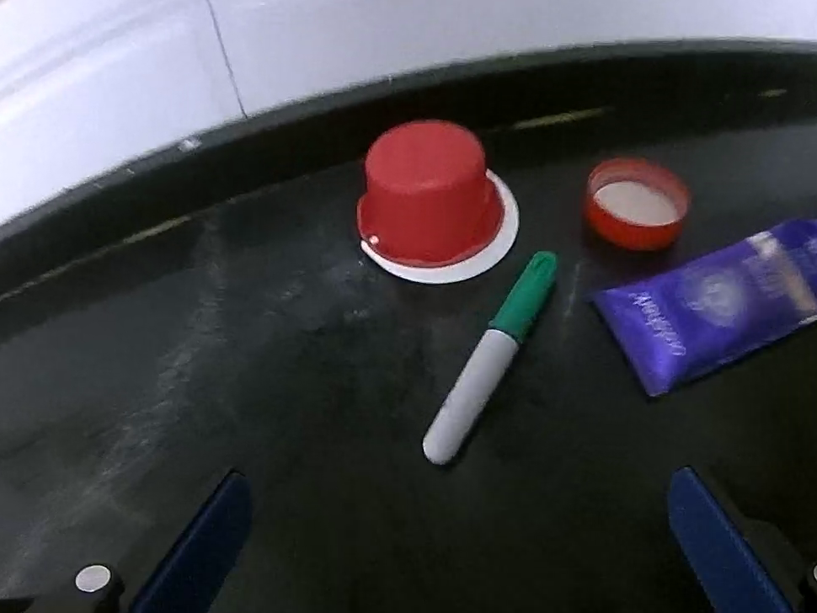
**Question:** Picture this frame reflected across its horizontal center line. On which side of the upturned red cup, right or left, does the red lid land?
[1] left
[2] right
**Answer:** 2

**Question:** If the upturned red cup were turned to face away from the purple tube, which way would it face in the image, right or left?
[1] left
[2] right
**Answer:** 1

**Question:** In top-left-origin pixel coordinates, would checking whether the y of the purple tube is below the y of the red lid numerically return true?
[1] yes
[2] no
**Answer:** 2

**Question:** Compared with the spot now at the image centre, does the red lid slip out of the picture later or earlier when the camera turns right?
[1] later
[2] earlier
**Answer:** 1

